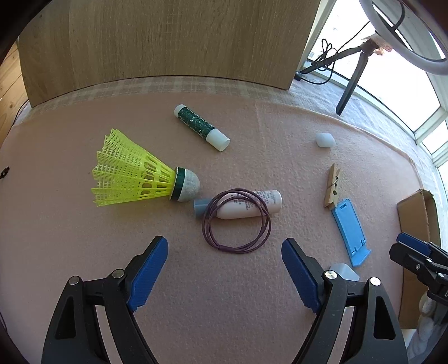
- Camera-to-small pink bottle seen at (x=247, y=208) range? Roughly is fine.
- about 131 mm
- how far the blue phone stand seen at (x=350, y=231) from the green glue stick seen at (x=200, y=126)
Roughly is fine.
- about 199 mm
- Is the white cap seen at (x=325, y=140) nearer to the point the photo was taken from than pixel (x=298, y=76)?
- yes
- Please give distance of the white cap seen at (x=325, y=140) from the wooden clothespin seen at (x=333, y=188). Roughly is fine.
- about 72 mm
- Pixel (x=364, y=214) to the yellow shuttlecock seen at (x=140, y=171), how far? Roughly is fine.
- about 257 mm
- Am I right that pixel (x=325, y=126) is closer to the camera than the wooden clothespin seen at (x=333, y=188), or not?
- no
